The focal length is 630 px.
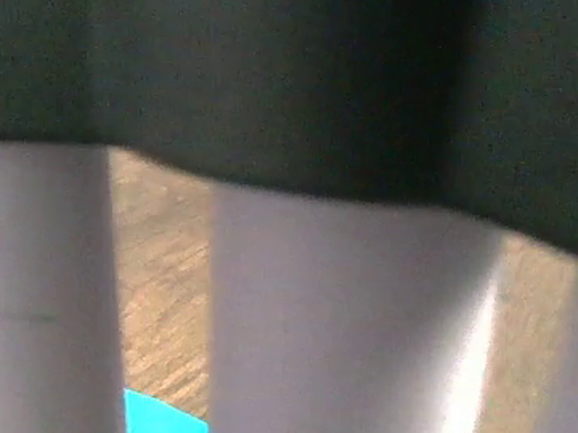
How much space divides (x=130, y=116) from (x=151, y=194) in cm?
55.0

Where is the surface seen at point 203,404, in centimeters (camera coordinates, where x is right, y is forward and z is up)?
(-5.4, 39.1, -11.8)

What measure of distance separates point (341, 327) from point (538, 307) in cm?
55.4

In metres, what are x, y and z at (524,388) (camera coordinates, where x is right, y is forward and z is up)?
(0.167, 0.466, -0.123)

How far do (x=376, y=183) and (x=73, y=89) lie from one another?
0.84 inches

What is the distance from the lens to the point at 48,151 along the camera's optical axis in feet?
0.14

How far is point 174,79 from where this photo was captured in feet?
0.13

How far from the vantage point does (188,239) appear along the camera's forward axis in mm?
532

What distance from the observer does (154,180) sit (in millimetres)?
602

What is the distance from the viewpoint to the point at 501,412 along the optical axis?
0.44m

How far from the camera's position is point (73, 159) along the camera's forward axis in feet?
0.15

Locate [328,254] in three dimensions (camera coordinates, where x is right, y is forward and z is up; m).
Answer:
(0.003, 0.044, -0.003)

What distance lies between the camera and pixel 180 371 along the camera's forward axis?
409 mm

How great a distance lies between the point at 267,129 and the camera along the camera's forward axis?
40 mm

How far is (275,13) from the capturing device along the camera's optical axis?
38 millimetres

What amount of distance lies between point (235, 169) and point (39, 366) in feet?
0.08

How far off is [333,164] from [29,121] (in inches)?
0.82

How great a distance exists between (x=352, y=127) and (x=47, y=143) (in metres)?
0.02
